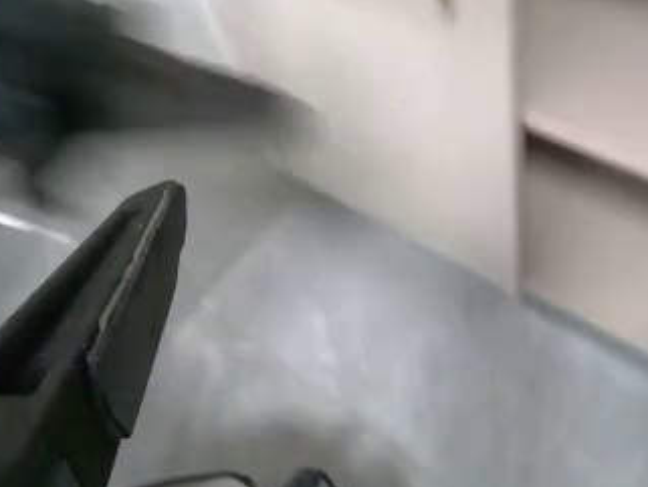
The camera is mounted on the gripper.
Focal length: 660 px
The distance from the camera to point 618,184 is 0.817 m.
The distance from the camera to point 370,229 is 1.033 m.
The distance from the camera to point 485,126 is 0.609 m.
